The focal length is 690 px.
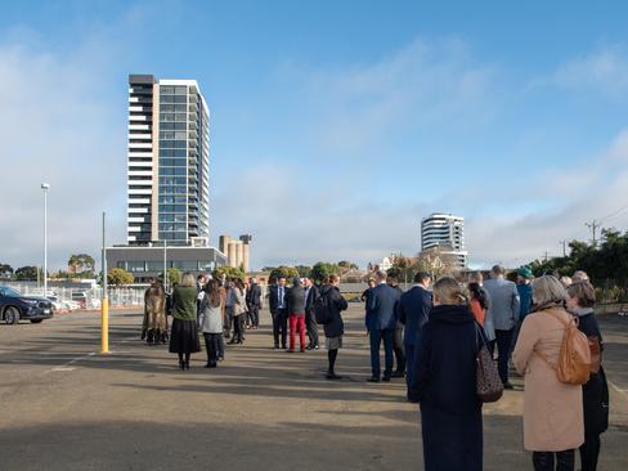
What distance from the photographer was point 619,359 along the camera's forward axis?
14.7 meters

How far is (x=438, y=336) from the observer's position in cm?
470

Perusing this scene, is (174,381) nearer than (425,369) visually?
No

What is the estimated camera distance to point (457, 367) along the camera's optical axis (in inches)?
183

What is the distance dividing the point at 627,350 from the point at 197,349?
34.4ft

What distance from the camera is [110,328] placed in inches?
1026

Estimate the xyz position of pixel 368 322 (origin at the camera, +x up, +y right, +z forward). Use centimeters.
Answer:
(-142, 90, 1131)

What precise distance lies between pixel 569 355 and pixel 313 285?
1323 cm

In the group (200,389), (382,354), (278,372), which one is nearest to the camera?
(200,389)

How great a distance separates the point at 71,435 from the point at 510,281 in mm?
7280

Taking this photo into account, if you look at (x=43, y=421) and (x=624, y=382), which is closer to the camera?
(x=43, y=421)

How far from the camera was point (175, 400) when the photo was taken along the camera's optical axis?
966 centimetres

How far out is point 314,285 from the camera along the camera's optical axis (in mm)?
18191

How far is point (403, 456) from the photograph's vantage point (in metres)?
6.58

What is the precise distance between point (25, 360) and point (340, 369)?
22.5 ft

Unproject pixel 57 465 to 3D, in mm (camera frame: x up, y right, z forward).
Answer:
(-2068, -2307, 6349)

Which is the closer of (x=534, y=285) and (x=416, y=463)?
(x=534, y=285)

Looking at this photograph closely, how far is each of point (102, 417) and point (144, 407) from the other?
770mm

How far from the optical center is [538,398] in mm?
4868

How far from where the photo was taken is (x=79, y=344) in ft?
62.9

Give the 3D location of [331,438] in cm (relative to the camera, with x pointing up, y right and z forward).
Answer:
(-214, 19, 732)

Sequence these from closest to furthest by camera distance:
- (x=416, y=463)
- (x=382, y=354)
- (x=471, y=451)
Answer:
(x=471, y=451)
(x=416, y=463)
(x=382, y=354)

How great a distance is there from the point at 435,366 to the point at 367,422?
3.69 metres
